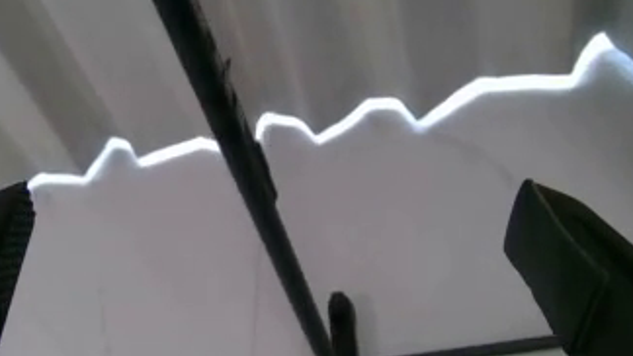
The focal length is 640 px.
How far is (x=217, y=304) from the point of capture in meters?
0.99

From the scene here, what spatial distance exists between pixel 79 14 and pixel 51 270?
18.00 inches

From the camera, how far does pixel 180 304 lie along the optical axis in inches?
39.35

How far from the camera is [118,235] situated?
3.643 ft

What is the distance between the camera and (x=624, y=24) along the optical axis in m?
1.06

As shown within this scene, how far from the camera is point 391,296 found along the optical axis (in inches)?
37.73

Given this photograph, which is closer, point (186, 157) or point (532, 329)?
point (532, 329)

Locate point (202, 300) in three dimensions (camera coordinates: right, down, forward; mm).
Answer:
(-186, 197, 997)

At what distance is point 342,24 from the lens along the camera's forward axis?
973 mm

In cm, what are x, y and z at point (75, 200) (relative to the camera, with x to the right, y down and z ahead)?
(-46.5, 4.3, 116.8)

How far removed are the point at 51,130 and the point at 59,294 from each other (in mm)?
294

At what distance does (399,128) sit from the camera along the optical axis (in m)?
1.11

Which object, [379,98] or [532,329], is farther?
[379,98]

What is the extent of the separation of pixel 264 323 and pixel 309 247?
0.15m

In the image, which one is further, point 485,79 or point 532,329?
point 485,79

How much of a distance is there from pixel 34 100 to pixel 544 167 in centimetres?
83.1

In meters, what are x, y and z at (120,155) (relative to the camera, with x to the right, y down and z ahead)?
(-0.384, -0.044, 1.201)

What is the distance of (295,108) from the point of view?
108.6cm

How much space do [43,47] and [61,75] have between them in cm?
6.9

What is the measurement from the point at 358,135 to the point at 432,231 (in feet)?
0.71

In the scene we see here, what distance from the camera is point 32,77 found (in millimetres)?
1011
